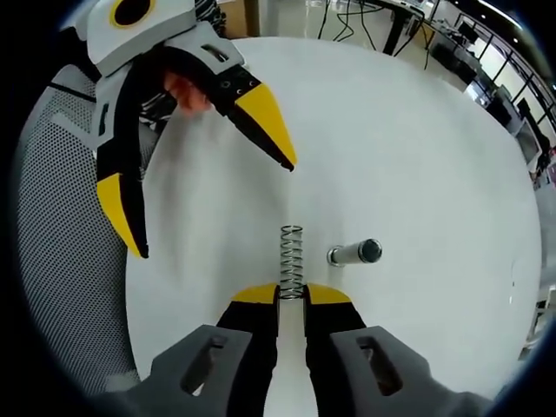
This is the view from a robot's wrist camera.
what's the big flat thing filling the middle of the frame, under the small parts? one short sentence It's a white table.
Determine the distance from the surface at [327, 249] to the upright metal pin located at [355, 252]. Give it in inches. 2.0
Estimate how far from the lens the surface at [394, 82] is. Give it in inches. 8.5
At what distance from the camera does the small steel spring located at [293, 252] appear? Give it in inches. 5.1
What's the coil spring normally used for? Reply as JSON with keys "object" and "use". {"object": "coil spring", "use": "storing energy and pushing back when compressed"}
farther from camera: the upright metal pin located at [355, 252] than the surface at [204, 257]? nope
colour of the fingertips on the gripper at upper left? yellow and black
